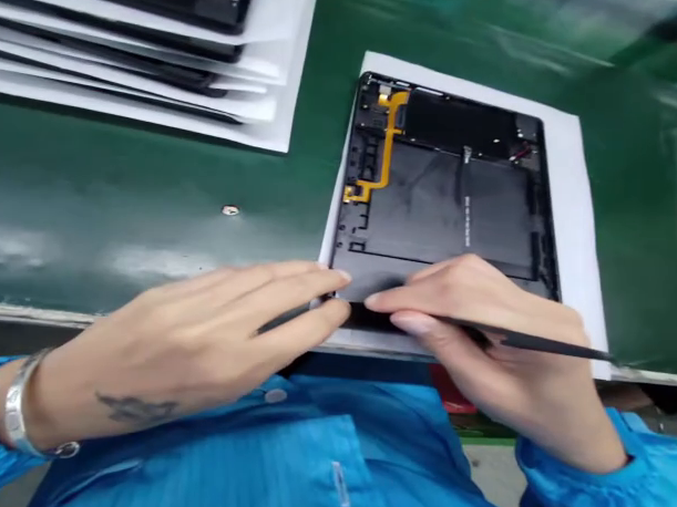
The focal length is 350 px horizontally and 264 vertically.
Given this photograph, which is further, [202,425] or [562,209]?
[562,209]

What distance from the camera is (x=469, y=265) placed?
169mm

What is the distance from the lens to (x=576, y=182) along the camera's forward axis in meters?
0.29

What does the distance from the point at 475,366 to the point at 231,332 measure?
10.3cm

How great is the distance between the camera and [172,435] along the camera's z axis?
17.2cm

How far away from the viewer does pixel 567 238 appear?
0.871 ft

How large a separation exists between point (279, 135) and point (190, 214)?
0.281ft

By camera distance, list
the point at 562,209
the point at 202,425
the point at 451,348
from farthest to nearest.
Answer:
1. the point at 562,209
2. the point at 202,425
3. the point at 451,348

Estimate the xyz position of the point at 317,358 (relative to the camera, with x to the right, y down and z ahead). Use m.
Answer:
(-0.023, 0.139, 0.350)

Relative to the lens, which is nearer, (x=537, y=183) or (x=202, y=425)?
(x=202, y=425)

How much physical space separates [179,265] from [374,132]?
17.3 centimetres

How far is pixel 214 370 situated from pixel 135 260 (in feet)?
0.31

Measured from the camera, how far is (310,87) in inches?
9.87

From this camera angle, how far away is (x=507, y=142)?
285 mm

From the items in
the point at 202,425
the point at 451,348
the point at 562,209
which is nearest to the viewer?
the point at 451,348

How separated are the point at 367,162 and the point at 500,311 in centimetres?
15.0

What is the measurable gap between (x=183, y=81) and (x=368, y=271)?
0.17 m

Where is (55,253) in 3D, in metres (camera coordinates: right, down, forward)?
(-0.139, 0.000, 0.158)

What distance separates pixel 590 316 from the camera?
25.0 cm

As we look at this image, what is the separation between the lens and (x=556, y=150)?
0.961 ft

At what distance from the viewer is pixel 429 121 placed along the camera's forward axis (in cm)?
26.6

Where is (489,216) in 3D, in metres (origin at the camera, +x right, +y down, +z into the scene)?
(0.102, -0.034, 0.256)
